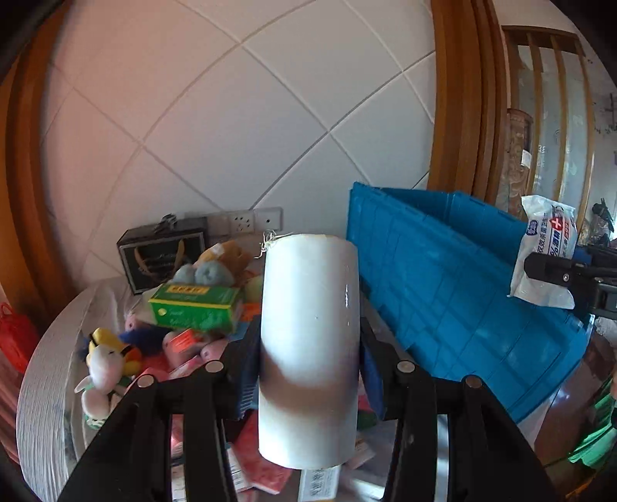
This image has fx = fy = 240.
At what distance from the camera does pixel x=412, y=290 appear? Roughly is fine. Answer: 365mm
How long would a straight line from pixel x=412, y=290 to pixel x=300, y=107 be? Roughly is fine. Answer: 613mm
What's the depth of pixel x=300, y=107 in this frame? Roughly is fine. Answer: 622mm
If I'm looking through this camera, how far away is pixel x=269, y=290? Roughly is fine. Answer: 99mm
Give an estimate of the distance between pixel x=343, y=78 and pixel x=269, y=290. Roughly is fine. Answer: 804mm
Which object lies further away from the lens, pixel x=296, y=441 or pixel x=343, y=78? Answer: pixel x=343, y=78
